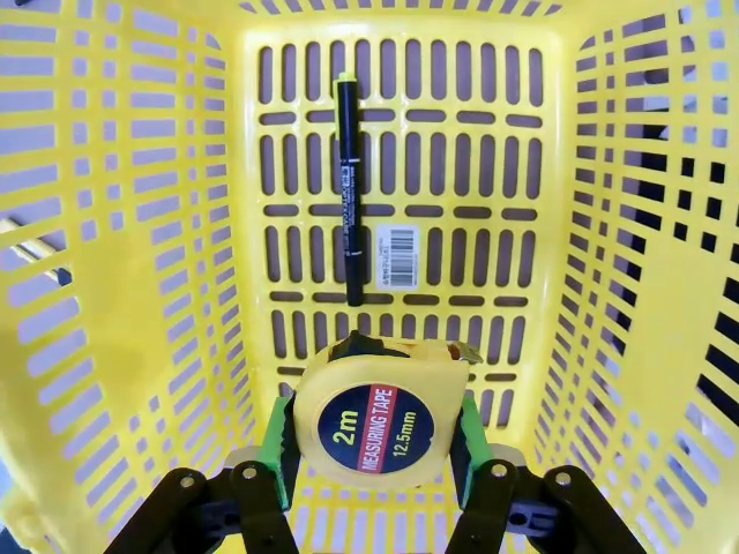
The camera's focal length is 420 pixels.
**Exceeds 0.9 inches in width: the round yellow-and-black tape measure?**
Yes

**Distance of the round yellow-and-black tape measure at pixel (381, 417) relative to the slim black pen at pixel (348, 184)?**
5.3 inches

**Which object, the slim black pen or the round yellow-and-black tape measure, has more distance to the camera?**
The slim black pen

